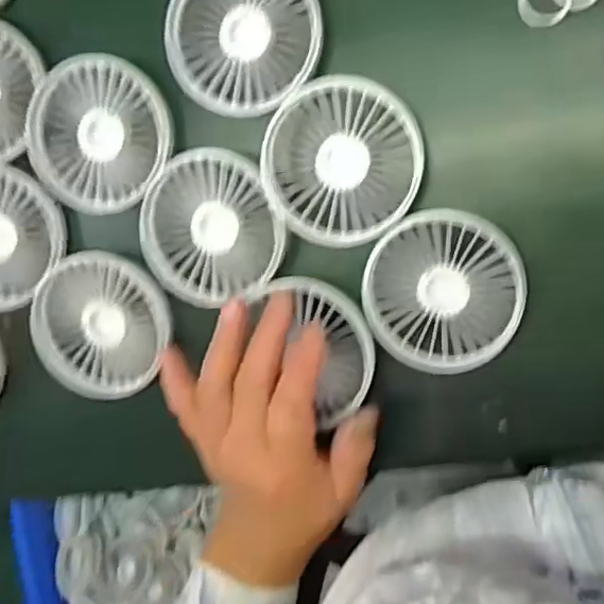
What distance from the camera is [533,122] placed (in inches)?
21.91

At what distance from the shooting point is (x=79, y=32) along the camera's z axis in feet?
1.28

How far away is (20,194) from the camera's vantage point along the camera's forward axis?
41.6 cm

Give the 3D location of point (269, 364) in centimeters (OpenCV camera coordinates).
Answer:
(-1.1, 2.9, 32.9)

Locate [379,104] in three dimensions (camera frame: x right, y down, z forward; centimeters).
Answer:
(4.4, -10.8, 31.2)

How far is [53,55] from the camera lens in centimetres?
39.4

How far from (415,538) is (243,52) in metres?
0.27

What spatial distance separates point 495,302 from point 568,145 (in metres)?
0.32

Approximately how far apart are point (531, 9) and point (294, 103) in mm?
137

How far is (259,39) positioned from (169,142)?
0.263ft

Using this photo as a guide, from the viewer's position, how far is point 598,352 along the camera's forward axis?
1.898ft

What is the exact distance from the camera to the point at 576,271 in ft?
1.90

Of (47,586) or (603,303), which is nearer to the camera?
(603,303)

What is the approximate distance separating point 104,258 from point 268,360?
13.2cm

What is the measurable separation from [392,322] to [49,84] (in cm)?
24.7

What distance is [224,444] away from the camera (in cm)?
34.3

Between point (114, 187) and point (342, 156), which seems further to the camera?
point (114, 187)

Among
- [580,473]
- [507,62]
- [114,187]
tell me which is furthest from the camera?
[507,62]

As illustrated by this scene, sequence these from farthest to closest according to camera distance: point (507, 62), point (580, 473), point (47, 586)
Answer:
point (47, 586), point (507, 62), point (580, 473)

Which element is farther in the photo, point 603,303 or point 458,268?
point 603,303

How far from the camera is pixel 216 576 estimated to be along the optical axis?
0.38 meters

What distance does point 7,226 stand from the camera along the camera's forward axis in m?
0.42

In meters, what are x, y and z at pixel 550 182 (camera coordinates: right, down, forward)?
(0.260, -0.125, 0.569)
